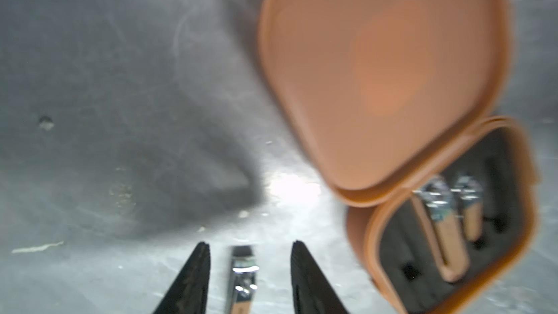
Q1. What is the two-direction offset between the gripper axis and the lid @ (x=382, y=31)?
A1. 5.2 cm right; 7.9 cm up

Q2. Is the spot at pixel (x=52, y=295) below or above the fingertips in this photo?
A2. below

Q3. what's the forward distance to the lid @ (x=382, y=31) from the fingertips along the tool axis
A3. 3.5 cm

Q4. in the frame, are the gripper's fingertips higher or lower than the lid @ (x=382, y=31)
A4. lower

